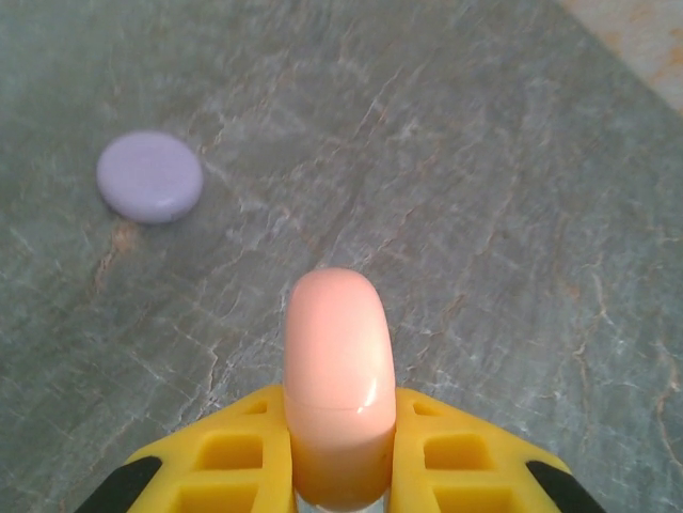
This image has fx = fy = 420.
[request] What is the distance between the camera and the surface at (482, 268) (m)? Reply in plain English.
[reply] Its depth is about 0.274m.
[request] From where this photo was taken, how far away is the surface at (533, 401) (m)? Reply in plain English.
[reply] Maybe 0.243m.
[request] How much farther from the camera is the surface at (432, 120) than the surface at (406, 291) (m)? Reply in plain English.
[reply] Looks like 0.077m.
[request] Please report the distance between the lens and the surface at (128, 426). [m] Reply in plain English.
[reply] 0.173m, roughly.
[request] Say the depth of the surface at (355, 16). [m] Reply in plain English.
[reply] Approximately 0.349m.
